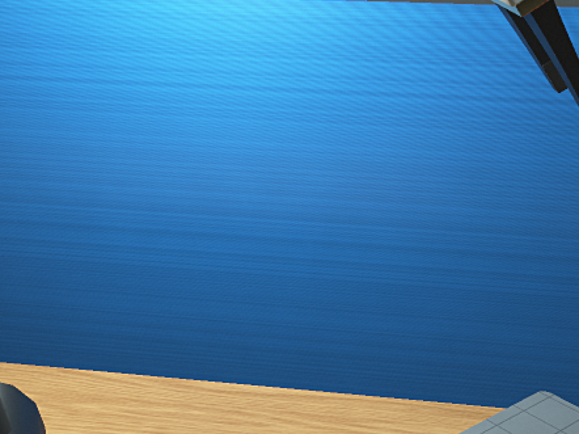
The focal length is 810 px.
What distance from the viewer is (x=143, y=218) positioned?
1.031 metres

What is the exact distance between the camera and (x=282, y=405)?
0.743 m

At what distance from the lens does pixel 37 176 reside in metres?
1.033

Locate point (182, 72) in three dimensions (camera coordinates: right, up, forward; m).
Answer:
(-0.127, 0.171, 0.962)

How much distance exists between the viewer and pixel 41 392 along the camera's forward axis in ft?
2.479

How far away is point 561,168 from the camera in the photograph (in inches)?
36.90

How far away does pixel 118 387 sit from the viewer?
2.516 ft

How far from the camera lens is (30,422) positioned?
14.17 inches

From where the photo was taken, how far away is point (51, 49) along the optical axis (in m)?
0.975

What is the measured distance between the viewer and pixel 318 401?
0.750 meters
